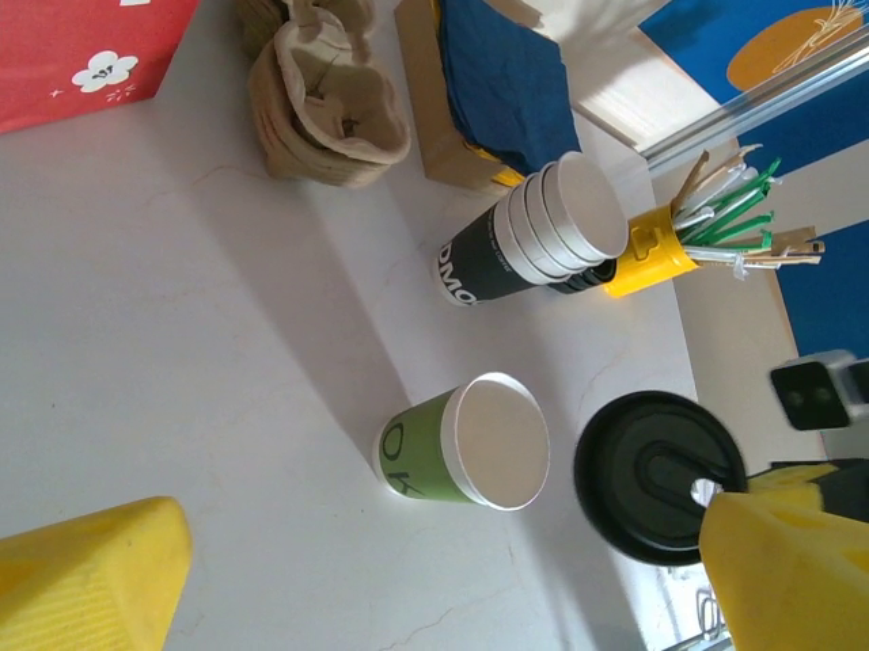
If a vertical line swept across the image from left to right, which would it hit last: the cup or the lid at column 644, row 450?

the lid

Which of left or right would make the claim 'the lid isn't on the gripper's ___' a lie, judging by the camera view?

right

